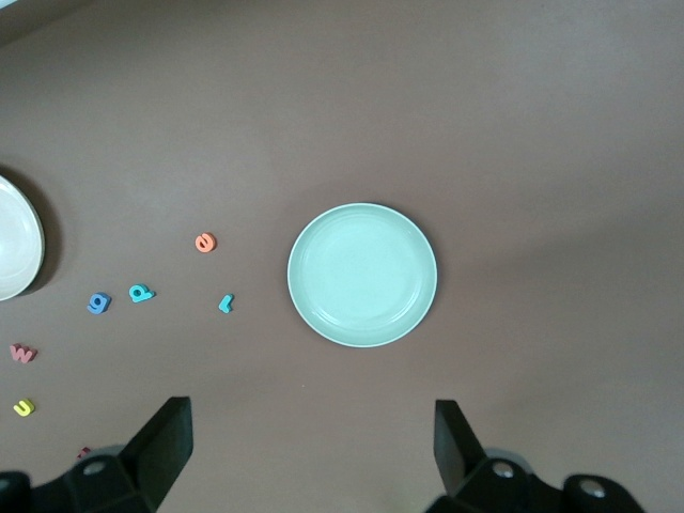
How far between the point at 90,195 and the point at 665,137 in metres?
0.76

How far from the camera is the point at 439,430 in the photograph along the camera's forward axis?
0.456ft

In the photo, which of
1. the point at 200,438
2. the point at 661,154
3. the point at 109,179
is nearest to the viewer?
the point at 661,154

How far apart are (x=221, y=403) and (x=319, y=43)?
534mm

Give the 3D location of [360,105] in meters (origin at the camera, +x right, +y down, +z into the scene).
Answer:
(0.020, -0.195, 0.527)

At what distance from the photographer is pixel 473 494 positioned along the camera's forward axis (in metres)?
0.10

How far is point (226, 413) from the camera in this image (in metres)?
0.64

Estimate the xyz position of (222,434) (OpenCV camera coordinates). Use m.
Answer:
(-0.193, 0.279, 0.652)

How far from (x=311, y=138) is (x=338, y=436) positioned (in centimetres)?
44.3

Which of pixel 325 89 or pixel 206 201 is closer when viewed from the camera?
pixel 325 89

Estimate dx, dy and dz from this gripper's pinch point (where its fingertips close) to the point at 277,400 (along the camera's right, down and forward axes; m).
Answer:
(-0.092, 0.157, 0.467)

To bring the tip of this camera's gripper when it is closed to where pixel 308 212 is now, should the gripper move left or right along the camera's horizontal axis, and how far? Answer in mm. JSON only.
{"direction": "left", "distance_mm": 39}

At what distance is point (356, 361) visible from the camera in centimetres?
60.6

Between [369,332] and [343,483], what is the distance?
0.871ft

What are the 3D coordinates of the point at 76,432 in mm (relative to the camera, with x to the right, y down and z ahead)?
(-441, 286, 673)

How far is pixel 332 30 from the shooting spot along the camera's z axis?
0.51m

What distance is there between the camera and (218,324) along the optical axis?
2.004 ft

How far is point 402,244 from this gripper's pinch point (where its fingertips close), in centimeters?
40.9

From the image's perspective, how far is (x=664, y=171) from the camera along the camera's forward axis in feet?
1.69

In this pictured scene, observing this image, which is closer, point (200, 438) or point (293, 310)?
point (293, 310)

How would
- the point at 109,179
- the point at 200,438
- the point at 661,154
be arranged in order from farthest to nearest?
the point at 200,438
the point at 109,179
the point at 661,154

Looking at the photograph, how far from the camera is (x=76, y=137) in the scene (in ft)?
1.86

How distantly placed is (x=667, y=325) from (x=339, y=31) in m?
0.58

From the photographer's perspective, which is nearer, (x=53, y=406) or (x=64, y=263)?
(x=64, y=263)

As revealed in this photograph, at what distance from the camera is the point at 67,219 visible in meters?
0.59

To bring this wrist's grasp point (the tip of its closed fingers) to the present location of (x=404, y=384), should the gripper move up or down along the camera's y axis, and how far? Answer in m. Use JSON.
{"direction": "down", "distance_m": 0.125}

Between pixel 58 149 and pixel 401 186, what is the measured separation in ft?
1.57
